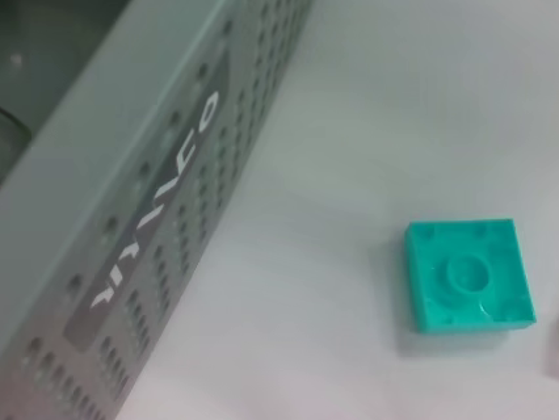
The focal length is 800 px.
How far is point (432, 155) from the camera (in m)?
0.262
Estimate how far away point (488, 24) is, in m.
0.285
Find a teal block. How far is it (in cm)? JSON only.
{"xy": [465, 264], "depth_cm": 23.9}
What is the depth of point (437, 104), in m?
0.270
